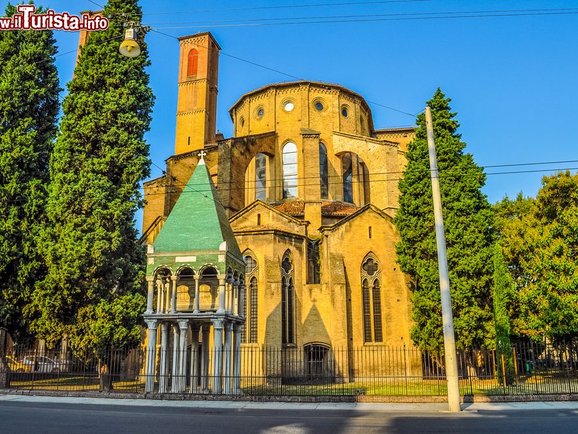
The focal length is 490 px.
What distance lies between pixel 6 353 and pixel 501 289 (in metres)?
18.9

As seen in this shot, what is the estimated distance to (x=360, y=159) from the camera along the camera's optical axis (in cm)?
3582

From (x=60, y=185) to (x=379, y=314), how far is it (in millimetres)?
16159

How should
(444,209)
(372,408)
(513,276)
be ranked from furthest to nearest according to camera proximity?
(513,276)
(444,209)
(372,408)

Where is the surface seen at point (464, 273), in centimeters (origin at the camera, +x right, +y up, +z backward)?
(756, -244, -2086)

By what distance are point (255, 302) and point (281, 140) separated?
47.4ft

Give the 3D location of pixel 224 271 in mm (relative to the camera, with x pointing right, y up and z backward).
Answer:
(-2103, -1776, -15940)

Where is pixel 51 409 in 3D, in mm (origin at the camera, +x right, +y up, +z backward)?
(-5737, -4657, -11952)

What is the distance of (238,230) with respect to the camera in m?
26.7

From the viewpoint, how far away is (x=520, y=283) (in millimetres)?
25252

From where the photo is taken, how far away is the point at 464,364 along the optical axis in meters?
21.0

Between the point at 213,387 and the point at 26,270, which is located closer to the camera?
the point at 213,387

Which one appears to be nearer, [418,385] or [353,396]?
[353,396]

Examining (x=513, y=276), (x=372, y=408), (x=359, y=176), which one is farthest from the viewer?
(x=359, y=176)

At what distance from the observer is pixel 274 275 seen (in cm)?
2451

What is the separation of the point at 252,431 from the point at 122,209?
39.9ft

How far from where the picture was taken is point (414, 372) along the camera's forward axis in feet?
76.4

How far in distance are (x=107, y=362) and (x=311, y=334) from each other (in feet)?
34.6

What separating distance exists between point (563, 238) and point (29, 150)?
2250 centimetres

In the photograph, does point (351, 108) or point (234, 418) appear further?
point (351, 108)

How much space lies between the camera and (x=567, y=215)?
20260 mm

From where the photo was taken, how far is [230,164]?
29.5m

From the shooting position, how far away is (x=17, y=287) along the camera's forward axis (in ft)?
61.8
